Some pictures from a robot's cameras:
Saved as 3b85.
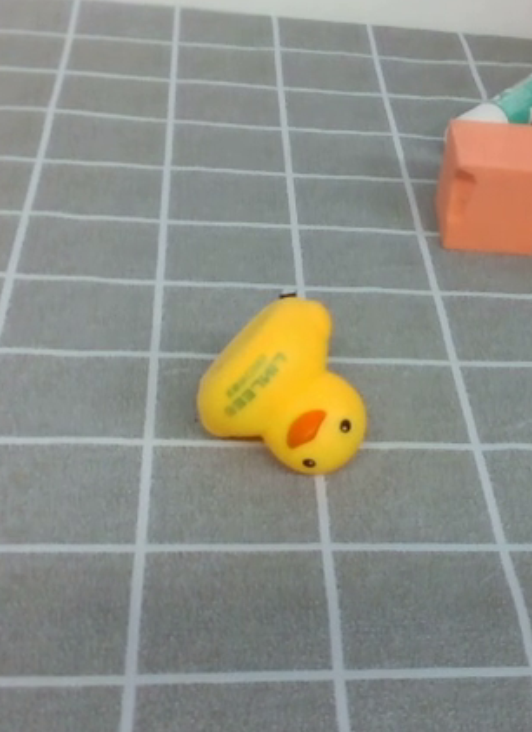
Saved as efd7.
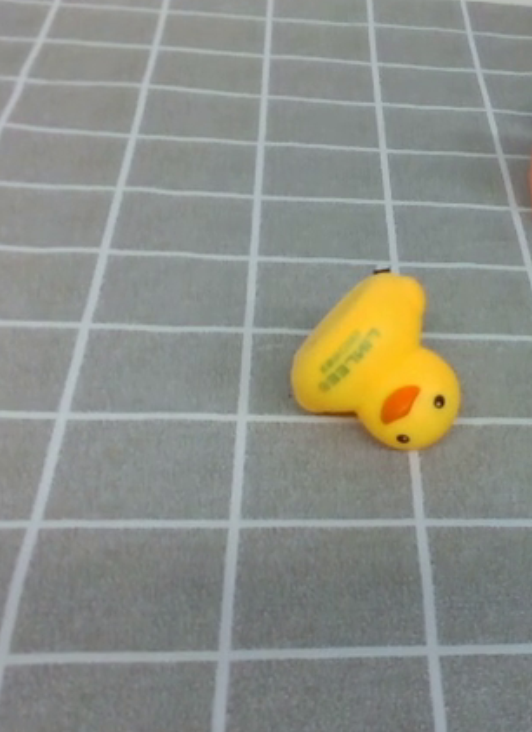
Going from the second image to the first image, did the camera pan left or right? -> right
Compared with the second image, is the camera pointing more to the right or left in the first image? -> right
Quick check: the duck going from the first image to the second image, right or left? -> right
